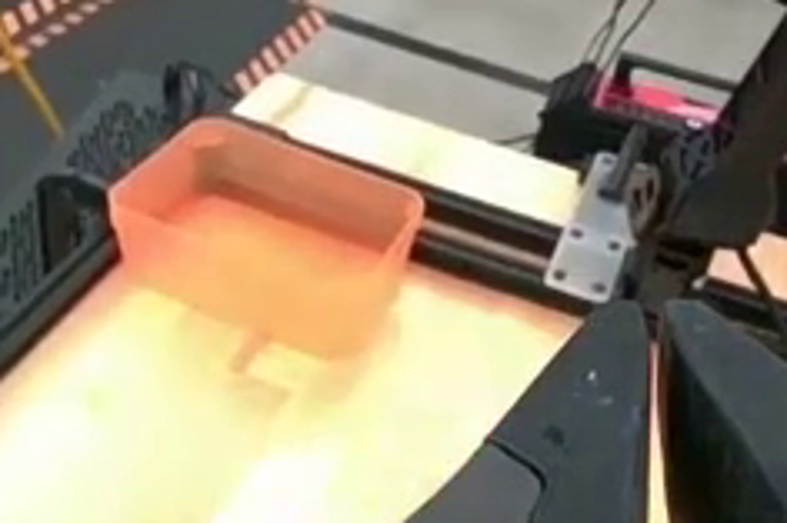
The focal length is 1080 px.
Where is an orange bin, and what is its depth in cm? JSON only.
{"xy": [285, 281], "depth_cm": 69.5}
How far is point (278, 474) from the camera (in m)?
0.63
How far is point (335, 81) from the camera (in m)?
2.52
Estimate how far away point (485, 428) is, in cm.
69.4
